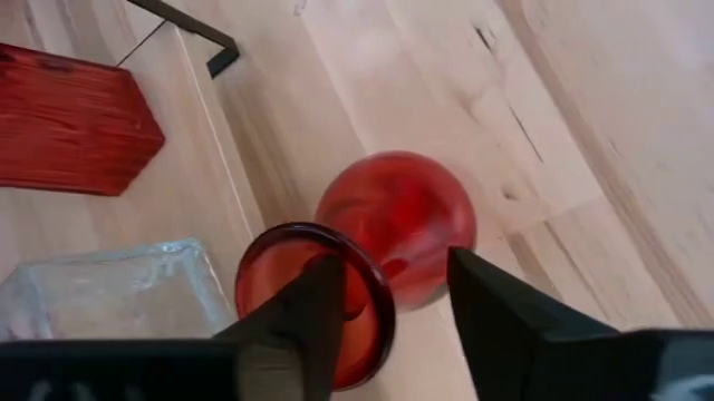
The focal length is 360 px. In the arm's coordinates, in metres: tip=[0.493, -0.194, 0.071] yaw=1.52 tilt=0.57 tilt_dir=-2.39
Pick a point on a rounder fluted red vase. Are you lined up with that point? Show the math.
Rounder fluted red vase: at (395, 215)
Where the gripper would land: (398, 261)
Error right in the picture ~ -0.004 m
Error up in the picture ~ 0.014 m
Picture right, in the arm's axes = (cos(yaw), sin(yaw)) = (cos(1.52), sin(1.52)) = (0.051, 0.999)
Picture up, in the arm's axes = (-sin(yaw), cos(yaw)) = (-0.999, 0.051)
Move = error right * picture right + error up * picture up = -0.004 * (0.051, 0.999) + 0.014 * (-0.999, 0.051) = (-0.014, -0.003) m
Goal = tip + move = (0.493, -0.194) + (-0.014, -0.003) = (0.479, -0.197) m
Length of the move = sqrt((-0.014)**2 + (-0.003)**2) = 0.014 m
Lined up (within 0.02 m)? 0.014 < 0.02, so yes
